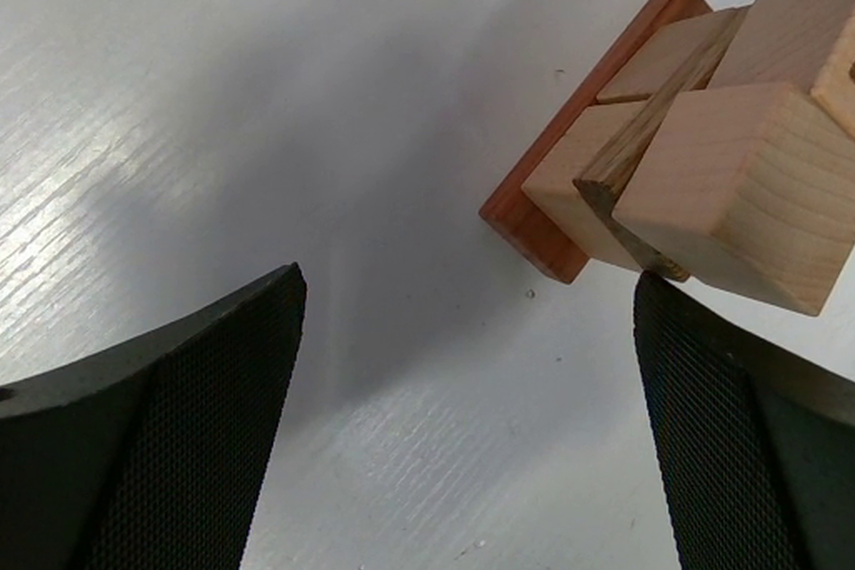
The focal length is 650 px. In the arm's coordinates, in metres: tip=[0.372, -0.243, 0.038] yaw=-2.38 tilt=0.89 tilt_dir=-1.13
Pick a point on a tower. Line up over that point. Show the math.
Tower: pixel (744, 132)
Spot straight below the gripper: (429, 262)
Offset right in the image ≈ 0.031 m
Offset up in the image ≈ 0.031 m
Image right, in the arm's axes = (cos(yaw), sin(yaw)) = (cos(-2.38), sin(-2.38)) = (-0.724, -0.690)
Image up, in the arm's axes = (-sin(yaw), cos(yaw)) = (0.690, -0.724)
Move = offset right * image right + offset up * image up = 0.031 * (-0.724, -0.690) + 0.031 * (0.690, -0.724) = (-0.001, -0.044) m
Target = tip + move = (0.372, -0.243) + (-0.001, -0.044) = (0.371, -0.287) m
Length of the move = sqrt((-0.001)^2 + (-0.044)^2) = 0.044 m
Already lined up (within 0.02 m)? 0.044 >= 0.02, so no
